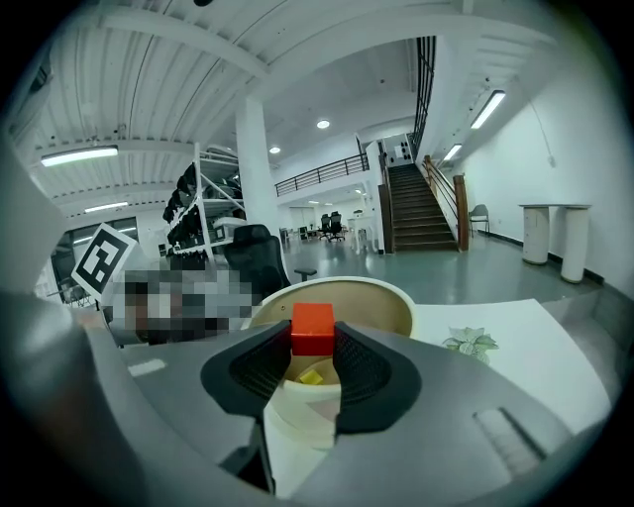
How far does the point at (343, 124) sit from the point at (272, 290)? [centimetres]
675.6 cm
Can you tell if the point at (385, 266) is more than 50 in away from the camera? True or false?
True
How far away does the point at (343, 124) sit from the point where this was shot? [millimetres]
4991 mm
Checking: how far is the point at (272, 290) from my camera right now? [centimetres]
126.2 cm
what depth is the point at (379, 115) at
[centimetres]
428.4 cm
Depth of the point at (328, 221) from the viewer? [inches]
217.3 in
